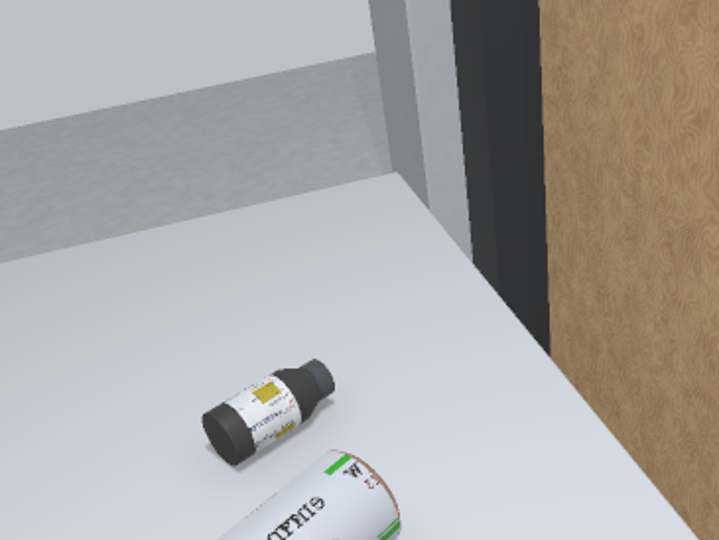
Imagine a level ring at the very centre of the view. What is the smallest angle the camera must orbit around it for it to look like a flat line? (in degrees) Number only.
27
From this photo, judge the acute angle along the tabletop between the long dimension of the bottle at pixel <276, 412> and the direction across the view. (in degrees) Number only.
41
